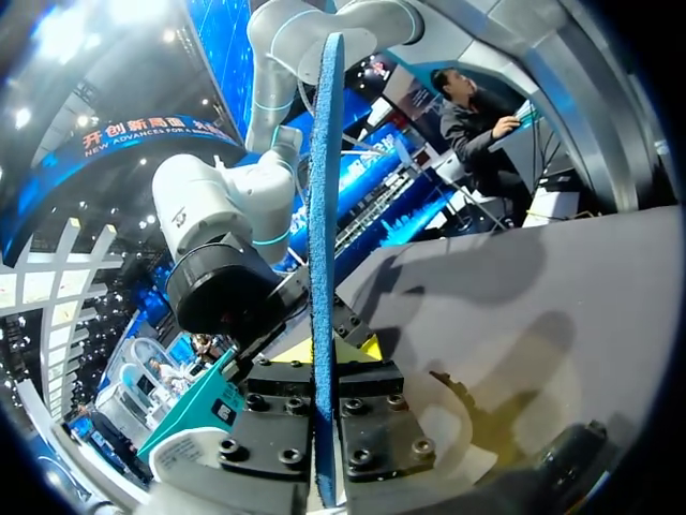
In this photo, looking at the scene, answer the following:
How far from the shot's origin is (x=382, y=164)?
7.339 ft

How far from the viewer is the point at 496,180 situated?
1031 millimetres

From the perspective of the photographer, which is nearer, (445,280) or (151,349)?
(445,280)

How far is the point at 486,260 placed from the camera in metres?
0.283

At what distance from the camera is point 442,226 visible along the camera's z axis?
8.333ft

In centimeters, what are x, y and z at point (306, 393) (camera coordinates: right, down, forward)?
(-1.1, 5.0, 7.1)

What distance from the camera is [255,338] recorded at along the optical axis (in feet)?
0.574

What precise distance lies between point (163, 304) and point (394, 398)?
23.754 ft

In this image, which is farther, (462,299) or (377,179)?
(377,179)

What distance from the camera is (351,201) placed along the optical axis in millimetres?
2317

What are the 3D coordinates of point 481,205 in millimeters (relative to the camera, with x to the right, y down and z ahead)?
(1012, -353, 1304)

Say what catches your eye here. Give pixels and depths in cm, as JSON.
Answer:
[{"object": "insole", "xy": [323, 215], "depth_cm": 7.1}]

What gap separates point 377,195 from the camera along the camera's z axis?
2401 mm

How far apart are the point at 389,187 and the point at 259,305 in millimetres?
2462

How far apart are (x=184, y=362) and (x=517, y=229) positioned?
20.428 ft

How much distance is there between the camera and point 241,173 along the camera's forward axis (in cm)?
28.9

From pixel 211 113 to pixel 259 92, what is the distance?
5355mm

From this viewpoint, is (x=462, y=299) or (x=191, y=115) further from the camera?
(x=191, y=115)
